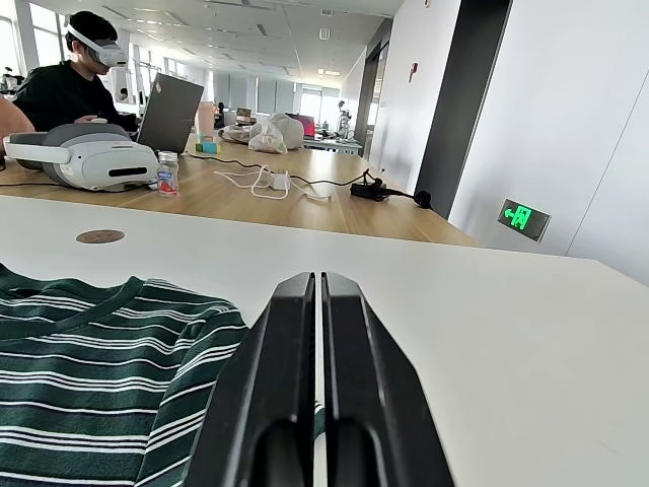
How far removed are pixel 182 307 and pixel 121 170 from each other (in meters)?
0.434

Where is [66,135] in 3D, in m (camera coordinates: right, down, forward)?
(-0.434, -0.213, 0.517)

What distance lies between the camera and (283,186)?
0.767m

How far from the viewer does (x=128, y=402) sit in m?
0.174

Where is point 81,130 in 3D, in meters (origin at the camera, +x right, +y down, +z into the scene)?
(-0.419, -0.227, 0.533)

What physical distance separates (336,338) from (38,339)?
0.248m

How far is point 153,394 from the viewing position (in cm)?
18.0

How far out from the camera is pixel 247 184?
0.758m

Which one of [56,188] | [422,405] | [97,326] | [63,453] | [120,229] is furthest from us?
[56,188]

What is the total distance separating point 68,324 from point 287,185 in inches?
23.54

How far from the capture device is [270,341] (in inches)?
2.60

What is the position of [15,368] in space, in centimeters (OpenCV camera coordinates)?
(-19.0, 6.6, 18.7)

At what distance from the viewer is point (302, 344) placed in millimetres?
66

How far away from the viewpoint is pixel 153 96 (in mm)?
779

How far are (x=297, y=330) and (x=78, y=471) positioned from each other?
14.9cm

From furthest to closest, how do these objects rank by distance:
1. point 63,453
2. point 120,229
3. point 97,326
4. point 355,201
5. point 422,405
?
point 355,201, point 120,229, point 97,326, point 63,453, point 422,405

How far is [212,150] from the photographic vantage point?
1163mm

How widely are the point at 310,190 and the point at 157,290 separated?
57.4cm

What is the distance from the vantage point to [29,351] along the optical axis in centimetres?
20.0

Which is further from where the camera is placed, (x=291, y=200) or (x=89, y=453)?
(x=291, y=200)

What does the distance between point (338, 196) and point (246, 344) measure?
73.3 cm

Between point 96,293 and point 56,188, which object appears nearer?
point 96,293

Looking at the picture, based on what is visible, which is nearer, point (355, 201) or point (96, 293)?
point (96, 293)
